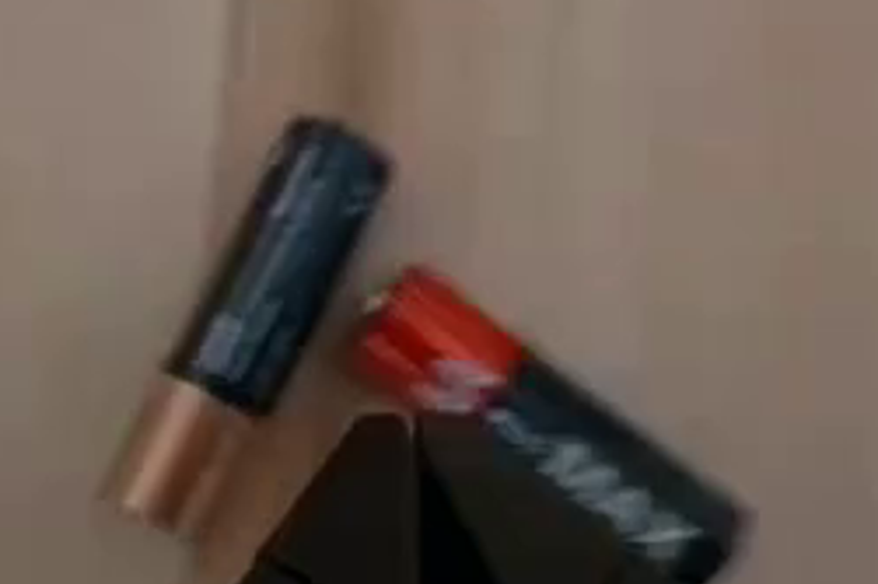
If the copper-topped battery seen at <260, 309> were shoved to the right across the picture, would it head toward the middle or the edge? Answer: The middle.
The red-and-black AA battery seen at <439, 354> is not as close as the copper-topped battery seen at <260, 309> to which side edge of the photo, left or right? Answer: Left.
